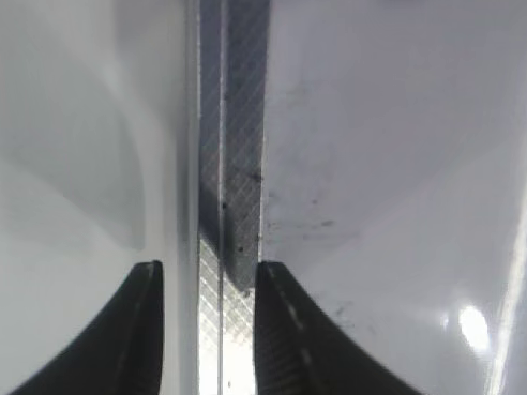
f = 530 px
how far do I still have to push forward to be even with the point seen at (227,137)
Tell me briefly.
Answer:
About 0.013 m along the axis.
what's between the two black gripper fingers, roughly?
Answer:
a narrow textured strip
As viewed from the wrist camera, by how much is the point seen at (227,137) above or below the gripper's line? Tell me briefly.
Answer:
Go 0.035 m up.
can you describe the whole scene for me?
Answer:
it's a close-up of smooth, pale grey surfaces with a narrow textured strip running top to bottom between them. two black gripper fingers reach in from the bottom, one on either side of the strip. there are soft shadows, some dark smudges, and a bright glare spot at the lower right.
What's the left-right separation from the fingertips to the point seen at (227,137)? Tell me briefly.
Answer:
Something like 0.004 m to the right.
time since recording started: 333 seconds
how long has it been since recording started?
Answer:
it's been 333 seconds since recording started.
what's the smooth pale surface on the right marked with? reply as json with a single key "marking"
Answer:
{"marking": "dark smudges and specks"}
